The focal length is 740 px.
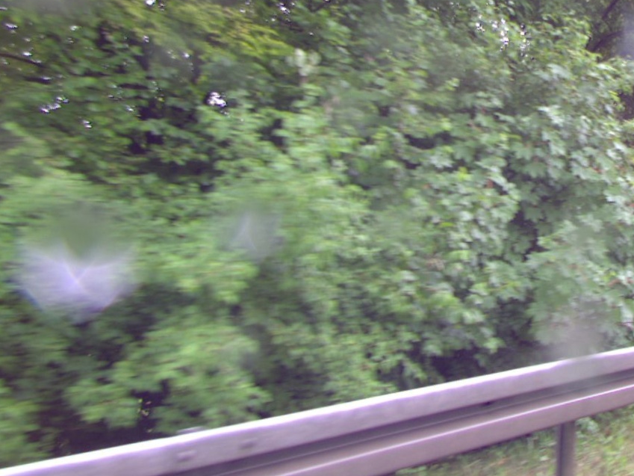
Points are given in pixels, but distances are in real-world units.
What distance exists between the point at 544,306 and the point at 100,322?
2.62m

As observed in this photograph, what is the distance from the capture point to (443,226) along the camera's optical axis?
455 cm

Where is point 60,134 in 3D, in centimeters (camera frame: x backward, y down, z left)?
(-584, -74, 187)

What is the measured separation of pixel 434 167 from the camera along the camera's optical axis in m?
5.36

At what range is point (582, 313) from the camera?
4842 millimetres

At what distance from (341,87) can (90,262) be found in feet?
9.40

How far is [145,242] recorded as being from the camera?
383 centimetres

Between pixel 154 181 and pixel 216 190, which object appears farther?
pixel 154 181

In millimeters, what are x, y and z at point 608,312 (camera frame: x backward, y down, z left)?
(-4906, 501, -2009)

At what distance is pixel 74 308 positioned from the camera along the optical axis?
13.9ft

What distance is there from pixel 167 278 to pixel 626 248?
11.8 feet

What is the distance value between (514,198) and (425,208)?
160 cm

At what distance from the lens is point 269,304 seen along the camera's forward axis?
13.3 feet

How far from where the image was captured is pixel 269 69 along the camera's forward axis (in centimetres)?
632

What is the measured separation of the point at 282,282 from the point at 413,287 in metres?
0.87

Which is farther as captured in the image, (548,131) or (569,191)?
(569,191)

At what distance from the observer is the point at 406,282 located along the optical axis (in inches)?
156

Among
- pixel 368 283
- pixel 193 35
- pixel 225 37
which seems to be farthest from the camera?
pixel 193 35

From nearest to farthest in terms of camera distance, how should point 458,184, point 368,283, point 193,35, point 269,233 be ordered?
point 269,233, point 368,283, point 458,184, point 193,35

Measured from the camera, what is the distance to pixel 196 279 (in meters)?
3.10

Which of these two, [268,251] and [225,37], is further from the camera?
[225,37]

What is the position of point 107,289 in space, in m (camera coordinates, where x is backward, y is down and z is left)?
(-3.79, 0.24, 0.99)

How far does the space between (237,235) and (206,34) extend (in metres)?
4.26
